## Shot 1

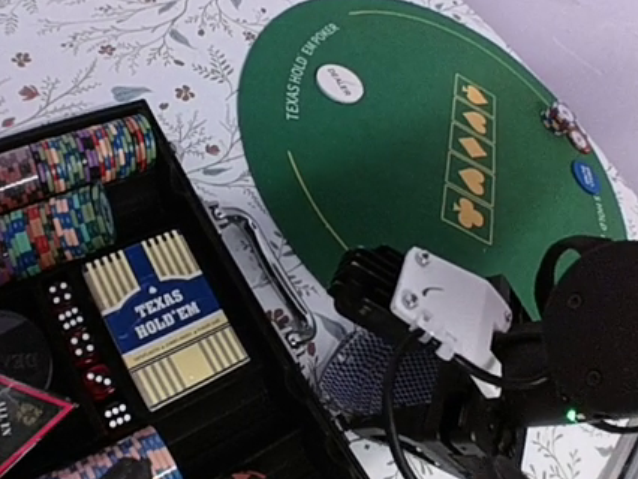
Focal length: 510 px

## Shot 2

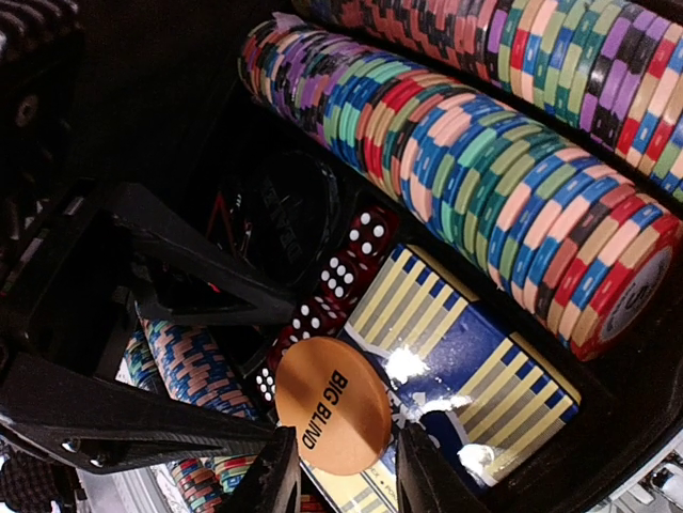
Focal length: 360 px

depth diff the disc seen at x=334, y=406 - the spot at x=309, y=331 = -22 mm.
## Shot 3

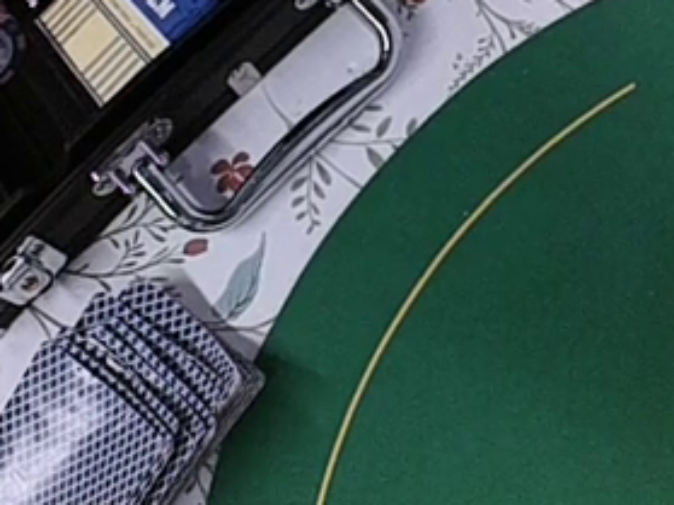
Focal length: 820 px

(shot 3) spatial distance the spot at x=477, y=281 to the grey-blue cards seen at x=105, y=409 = 122 mm.
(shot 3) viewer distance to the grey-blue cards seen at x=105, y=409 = 247 mm.
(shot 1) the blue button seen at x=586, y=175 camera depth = 567 mm.
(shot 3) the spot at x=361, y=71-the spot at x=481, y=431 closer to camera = The spot at x=481, y=431.
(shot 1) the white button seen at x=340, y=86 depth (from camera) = 463 mm.
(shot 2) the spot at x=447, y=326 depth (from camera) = 89 mm.
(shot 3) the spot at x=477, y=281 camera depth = 252 mm.
